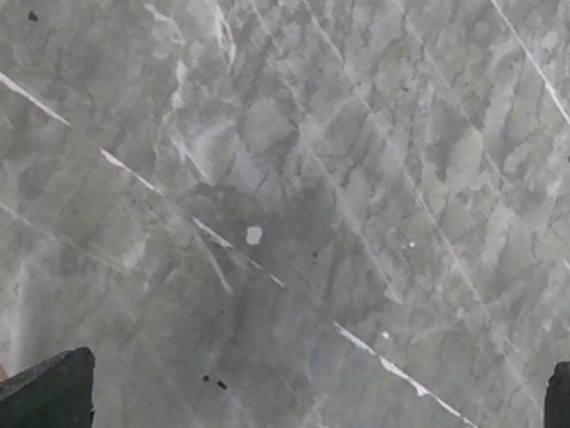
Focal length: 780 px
The distance from the camera to the spot at <376, 347> comes out to 11.2 inches.
The segment joining the spot at <83, 49> and the spot at <419, 108> has a length of 5.0 inches.
Measured from the camera, the spot at <338, 394> is 11.0 inches away.
Straight-line distance, the spot at <518, 180> to the spot at <376, 347>: 3.6 inches.
The spot at <419, 108> is at a depth of 12.1 inches.
The actual distance between the spot at <290, 204> and the spot at <338, 394> is close to 2.8 inches.
